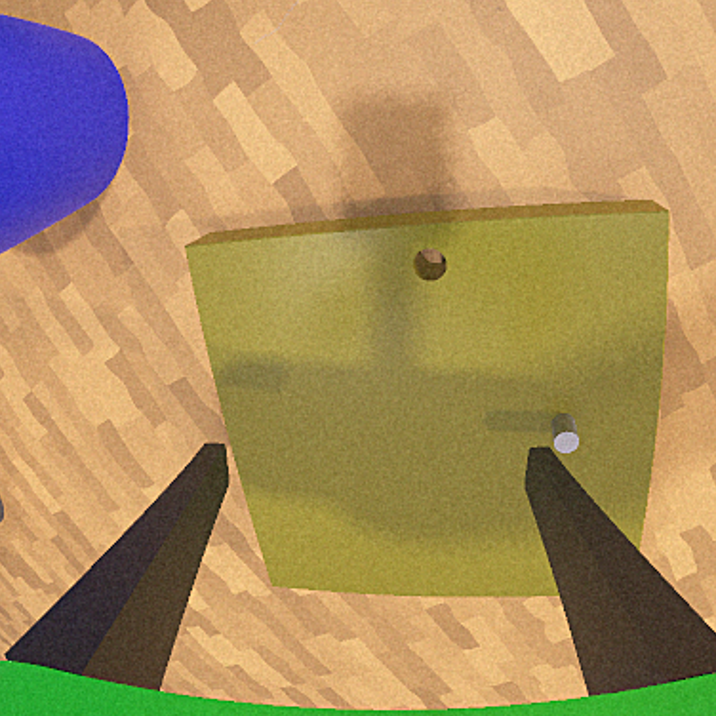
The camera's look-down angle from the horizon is 62°.
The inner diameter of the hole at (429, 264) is 11 millimeters.
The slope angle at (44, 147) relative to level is 85°.
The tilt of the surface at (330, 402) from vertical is 90°.
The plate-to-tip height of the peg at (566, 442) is 13 millimeters.
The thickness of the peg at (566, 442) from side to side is 9 millimeters.
